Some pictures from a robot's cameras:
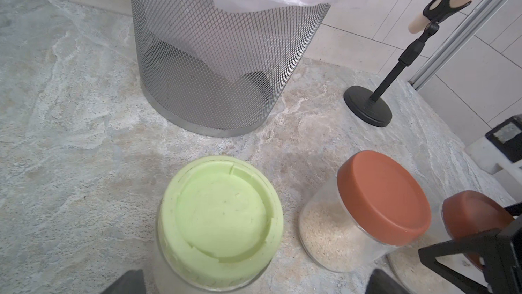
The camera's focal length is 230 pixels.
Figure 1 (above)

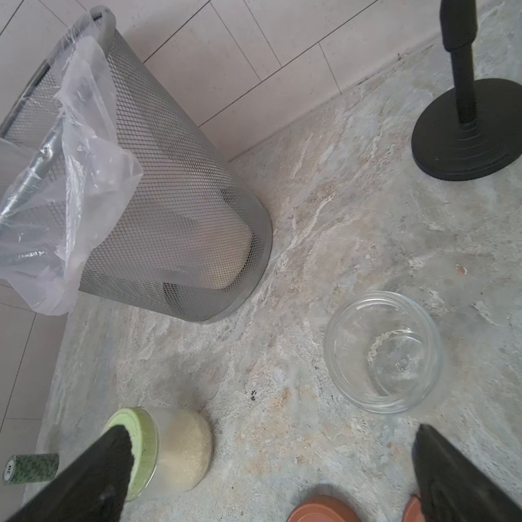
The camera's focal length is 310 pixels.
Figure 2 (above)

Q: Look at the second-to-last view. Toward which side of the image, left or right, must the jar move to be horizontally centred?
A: Left.
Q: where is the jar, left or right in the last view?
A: Left.
